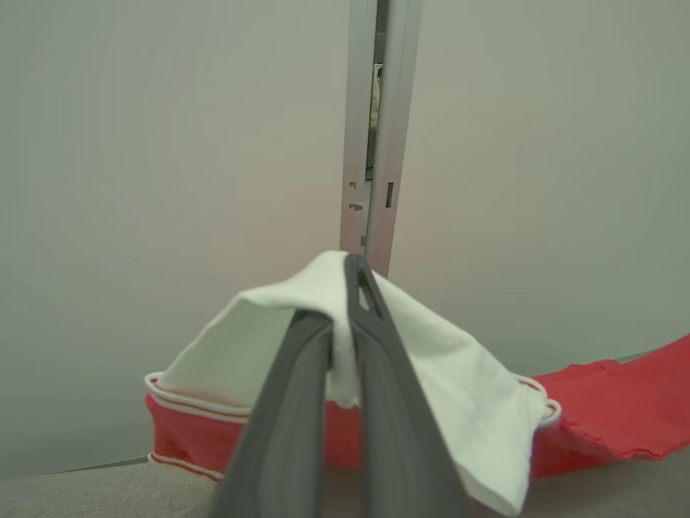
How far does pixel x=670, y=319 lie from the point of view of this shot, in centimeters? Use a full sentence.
Pixel x=670, y=319 appears at a camera distance of 80 centimeters.
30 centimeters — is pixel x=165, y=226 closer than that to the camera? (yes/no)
No
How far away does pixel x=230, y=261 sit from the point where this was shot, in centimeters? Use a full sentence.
The estimated depth of pixel x=230, y=261 from the camera is 45 centimeters.
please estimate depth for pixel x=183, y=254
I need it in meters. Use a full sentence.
Measured from the camera, pixel x=183, y=254 is 0.43 meters away.
